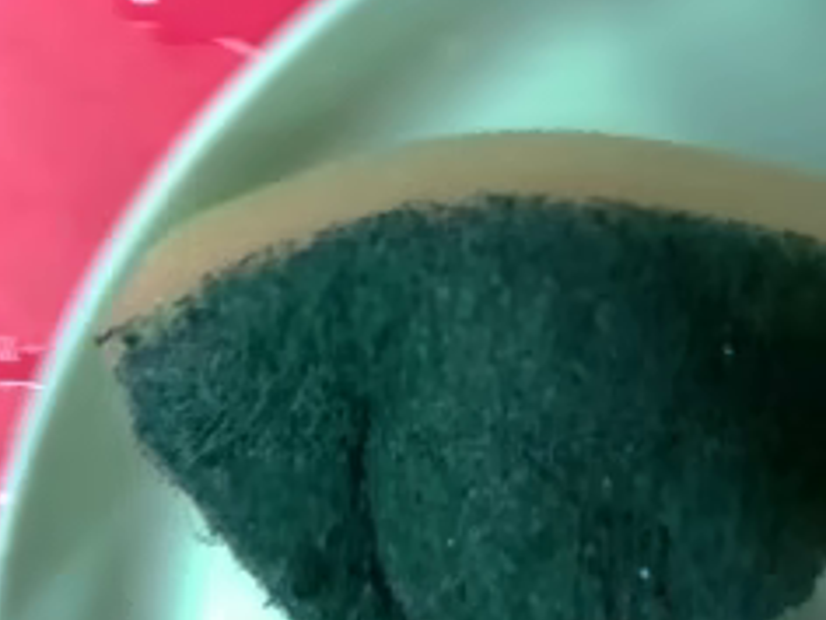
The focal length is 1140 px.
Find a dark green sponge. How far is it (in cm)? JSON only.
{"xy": [526, 418], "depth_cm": 7.2}
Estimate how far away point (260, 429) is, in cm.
7.2
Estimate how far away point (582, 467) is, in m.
0.072
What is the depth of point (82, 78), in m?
0.116
